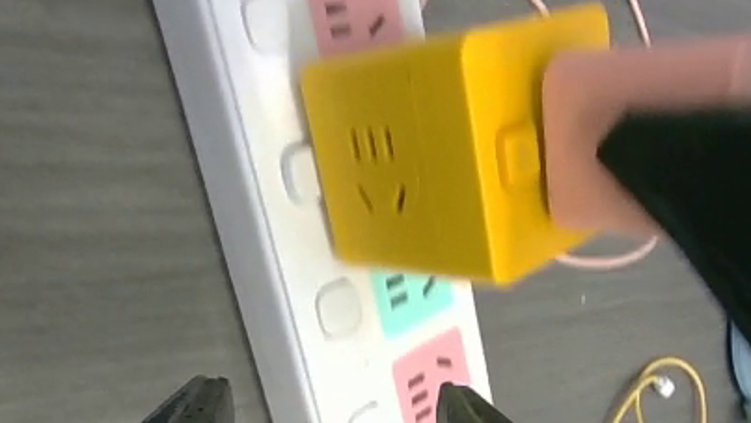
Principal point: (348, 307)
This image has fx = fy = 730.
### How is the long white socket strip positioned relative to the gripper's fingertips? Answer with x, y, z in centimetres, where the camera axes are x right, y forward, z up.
(0.2, 7.4, -0.5)

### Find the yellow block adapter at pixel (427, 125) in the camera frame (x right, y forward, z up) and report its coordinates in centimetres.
(1.8, 16.8, 4.2)

